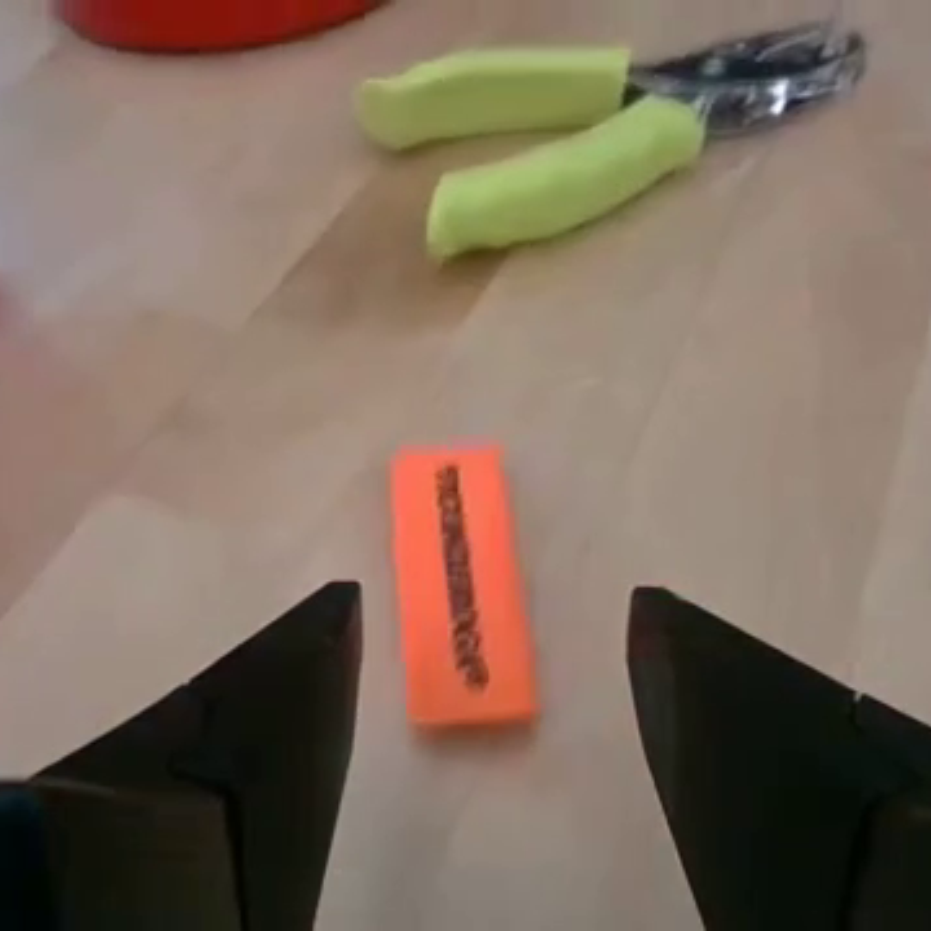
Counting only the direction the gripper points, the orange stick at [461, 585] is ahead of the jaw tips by 0.032 m.
